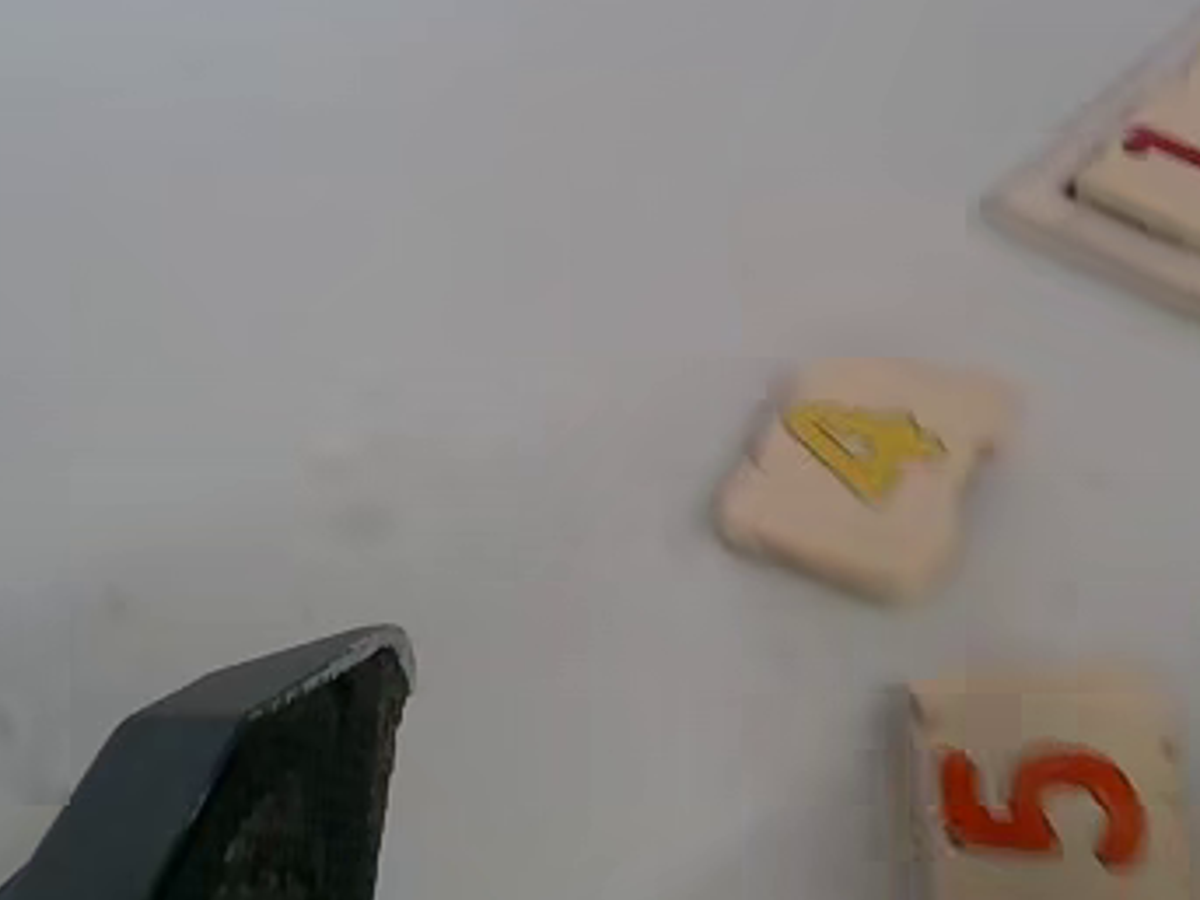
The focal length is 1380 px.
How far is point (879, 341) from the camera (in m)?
0.191
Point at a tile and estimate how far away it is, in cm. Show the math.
Pixel: (1040, 786)
Edges: (914, 842), (1182, 826)
Size in the image = √((1182 - 914)² + (842 - 826)²) = 268 px
True size ≈ 2.7 cm
Depth = focal length · true size / size in the image = 1380 · 2.7 / 268 = 13.9 cm
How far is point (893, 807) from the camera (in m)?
0.144
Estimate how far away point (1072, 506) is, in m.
0.172
